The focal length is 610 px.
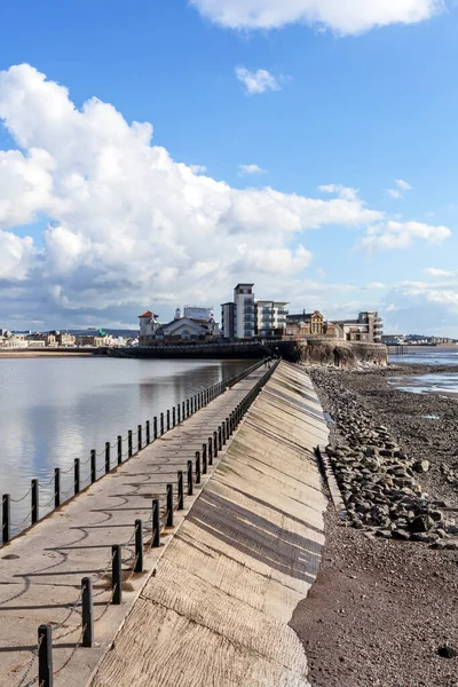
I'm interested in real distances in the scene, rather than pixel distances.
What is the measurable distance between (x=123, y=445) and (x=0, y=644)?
21.3 metres

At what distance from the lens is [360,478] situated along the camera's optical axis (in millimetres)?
20719

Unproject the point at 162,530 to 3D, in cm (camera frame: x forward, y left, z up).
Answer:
(1129, 124, -348)

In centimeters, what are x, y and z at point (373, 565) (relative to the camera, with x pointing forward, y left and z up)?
(1302, -310, -475)

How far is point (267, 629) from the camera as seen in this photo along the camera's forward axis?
9.68m

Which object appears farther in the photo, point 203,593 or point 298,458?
point 298,458

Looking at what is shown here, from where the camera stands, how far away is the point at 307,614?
10.7 meters

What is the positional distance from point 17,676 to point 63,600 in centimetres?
193

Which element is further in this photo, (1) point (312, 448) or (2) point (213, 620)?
(1) point (312, 448)

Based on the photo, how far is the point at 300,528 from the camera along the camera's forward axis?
593 inches

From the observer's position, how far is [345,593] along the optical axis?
11602 mm

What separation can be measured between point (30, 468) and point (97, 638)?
17.8 metres

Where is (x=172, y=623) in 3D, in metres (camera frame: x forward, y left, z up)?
(8.56, 0.80, -3.94)

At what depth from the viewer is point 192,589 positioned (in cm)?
977

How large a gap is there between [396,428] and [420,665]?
28251 mm

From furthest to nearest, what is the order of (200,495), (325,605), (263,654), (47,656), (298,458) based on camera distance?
1. (298,458)
2. (200,495)
3. (325,605)
4. (263,654)
5. (47,656)

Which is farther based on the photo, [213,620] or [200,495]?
[200,495]

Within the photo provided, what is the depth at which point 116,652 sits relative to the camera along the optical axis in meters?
7.29

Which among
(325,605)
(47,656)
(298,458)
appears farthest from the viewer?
(298,458)

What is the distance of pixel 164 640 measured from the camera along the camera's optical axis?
319 inches

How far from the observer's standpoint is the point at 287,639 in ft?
31.6

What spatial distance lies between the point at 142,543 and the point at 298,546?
508cm

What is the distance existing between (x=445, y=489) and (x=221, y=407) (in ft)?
46.8
